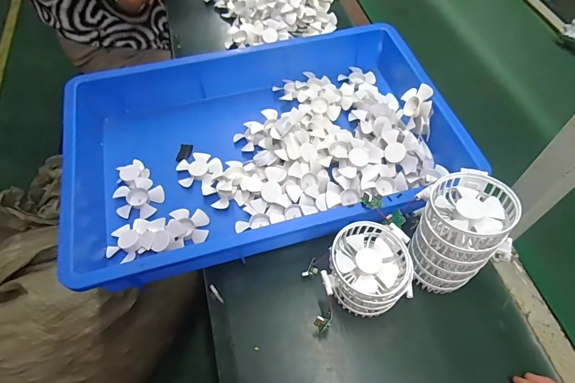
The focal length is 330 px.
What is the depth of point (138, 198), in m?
0.51
